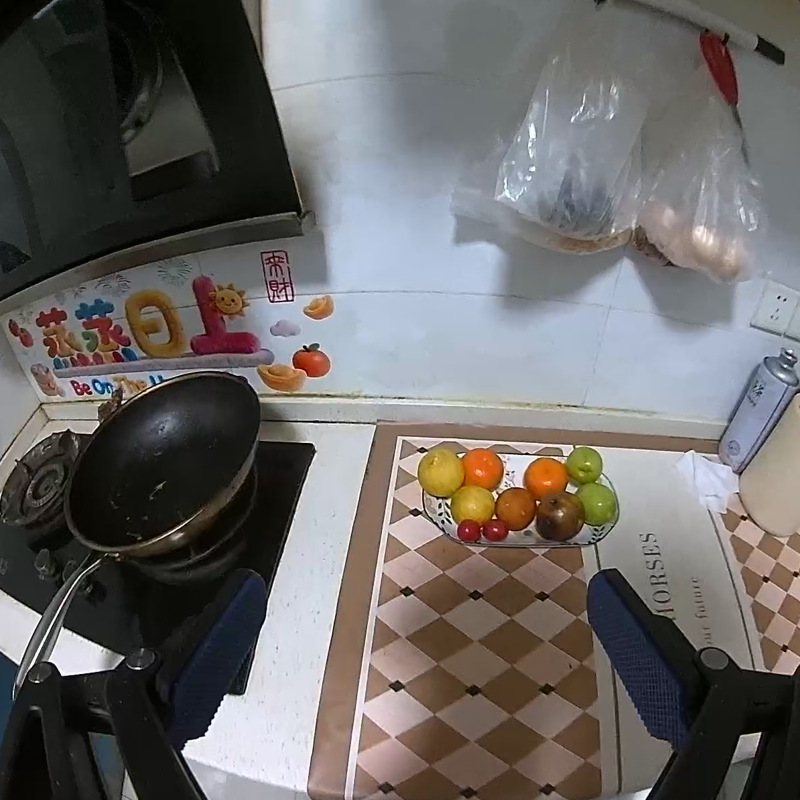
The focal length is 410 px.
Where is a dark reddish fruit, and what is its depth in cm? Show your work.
Position in the image: (557, 516)
Endpoints: (559, 492), (559, 542)
Apparent size = 542 − 492 = 50 px
Actual size ≈ 6.3 cm
Distance = focal length × actual size ÷ apparent size = 410 × 6.3 ÷ 50 = 51.7 cm
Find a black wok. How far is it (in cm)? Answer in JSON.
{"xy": [167, 461], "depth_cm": 53.3}
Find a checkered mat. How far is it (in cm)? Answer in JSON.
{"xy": [476, 642], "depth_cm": 43.2}
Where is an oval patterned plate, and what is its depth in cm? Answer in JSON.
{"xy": [597, 537], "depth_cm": 49.8}
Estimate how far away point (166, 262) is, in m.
0.484
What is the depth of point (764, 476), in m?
0.503
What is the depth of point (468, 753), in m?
0.341
